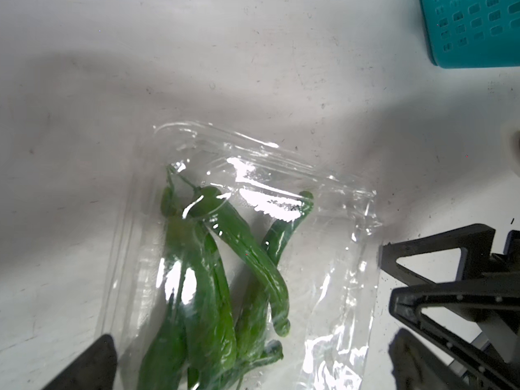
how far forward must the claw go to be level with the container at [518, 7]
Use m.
Around 0.176 m forward.

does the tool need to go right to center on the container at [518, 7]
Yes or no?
yes

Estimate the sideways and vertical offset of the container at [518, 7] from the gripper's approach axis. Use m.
Move 0.198 m right and 0.109 m up.

